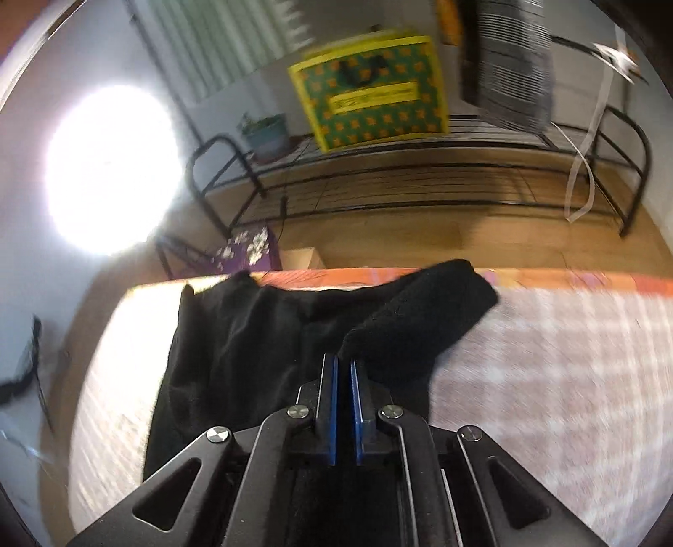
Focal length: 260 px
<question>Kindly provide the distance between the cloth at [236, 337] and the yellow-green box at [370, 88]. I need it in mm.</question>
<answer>Roughly 579 millimeters.</answer>
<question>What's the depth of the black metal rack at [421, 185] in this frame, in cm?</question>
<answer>Roughly 81.7 centimeters.</answer>
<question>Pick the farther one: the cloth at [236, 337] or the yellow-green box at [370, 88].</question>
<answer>The yellow-green box.</answer>
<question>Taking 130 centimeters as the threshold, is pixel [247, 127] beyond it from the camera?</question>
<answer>No.</answer>
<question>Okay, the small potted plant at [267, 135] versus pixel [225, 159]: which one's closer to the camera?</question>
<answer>The small potted plant at [267, 135].</answer>
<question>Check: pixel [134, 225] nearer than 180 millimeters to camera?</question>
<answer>No.</answer>
